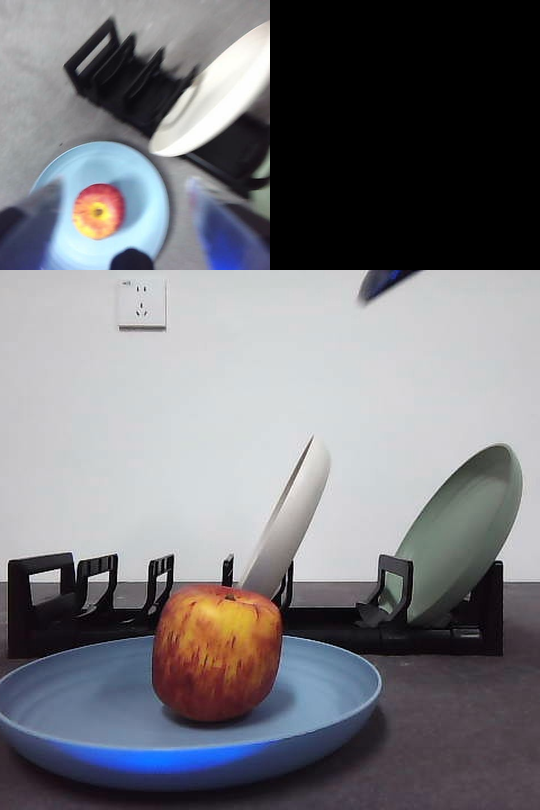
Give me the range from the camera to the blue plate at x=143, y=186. 37.8 cm.
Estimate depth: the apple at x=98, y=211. 31.0 cm.
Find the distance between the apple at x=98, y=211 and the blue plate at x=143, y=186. 9.0 cm.
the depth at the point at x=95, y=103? 44.2 cm.
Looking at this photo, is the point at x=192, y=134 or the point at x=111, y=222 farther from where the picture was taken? The point at x=111, y=222.
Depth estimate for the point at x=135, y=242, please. 35.1 cm.
